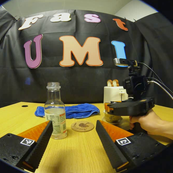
1. What's the camera depth reading for the standing bottle near <55, 113>?
About 8.0 inches.
2. Camera distance of the spot at <43, 109>?
About 17.3 inches.
3. Looking at this photo, what's the depth of the spot at <94, 59>?
About 27.9 inches.
